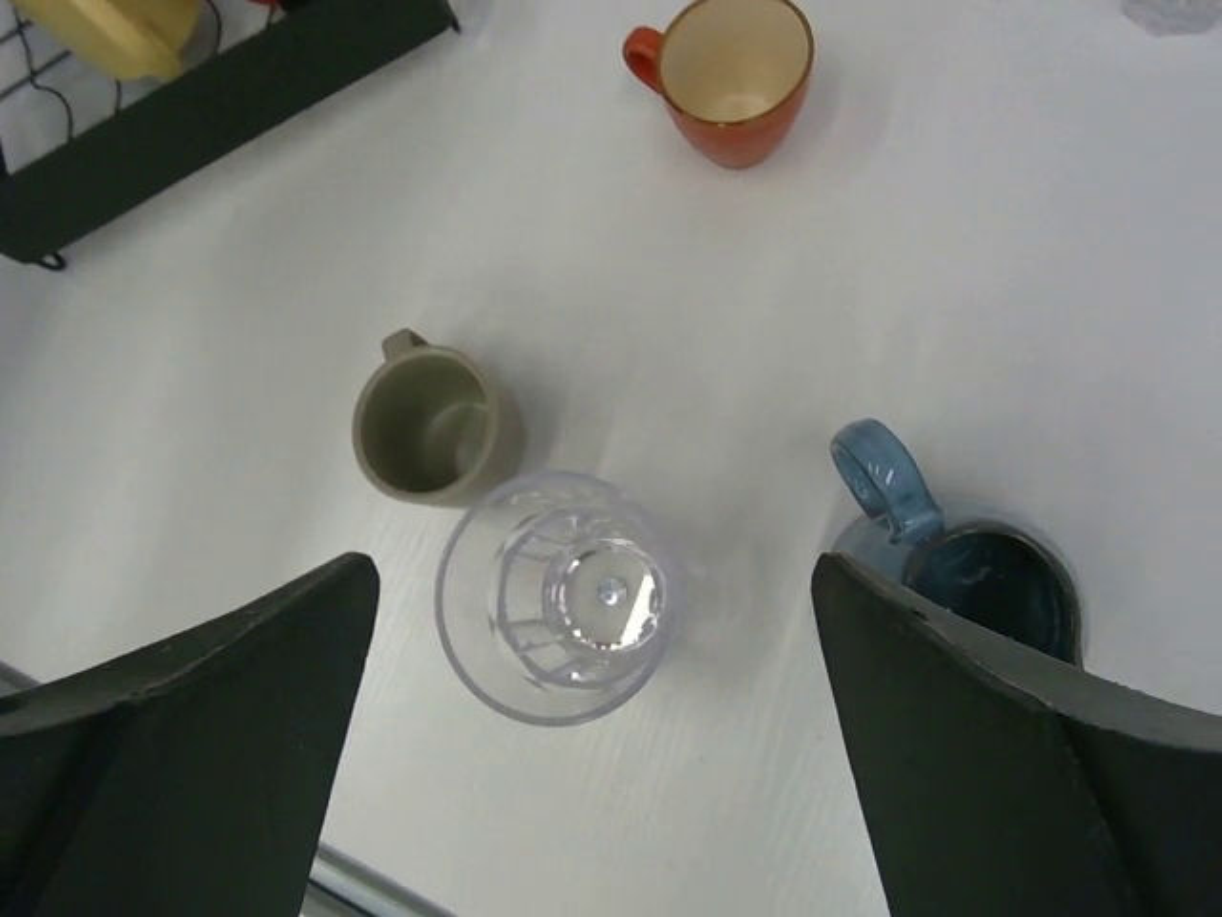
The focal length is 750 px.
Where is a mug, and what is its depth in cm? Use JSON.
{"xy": [440, 438], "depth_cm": 35.5}
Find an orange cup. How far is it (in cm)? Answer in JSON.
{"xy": [732, 65], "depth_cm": 33.7}
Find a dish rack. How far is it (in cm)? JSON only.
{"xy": [90, 144], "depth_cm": 36.2}
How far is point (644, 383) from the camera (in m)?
0.35
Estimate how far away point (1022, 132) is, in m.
0.33
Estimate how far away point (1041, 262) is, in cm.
31.6
